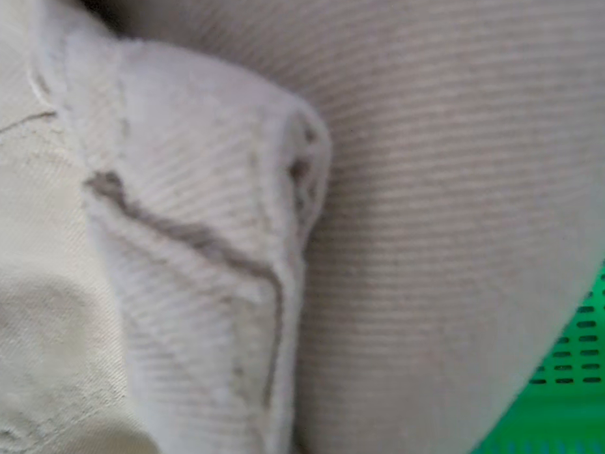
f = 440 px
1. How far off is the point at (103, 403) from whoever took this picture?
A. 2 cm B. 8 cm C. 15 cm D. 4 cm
C
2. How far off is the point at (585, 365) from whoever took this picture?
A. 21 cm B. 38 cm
A
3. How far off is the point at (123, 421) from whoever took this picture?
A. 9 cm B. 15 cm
B
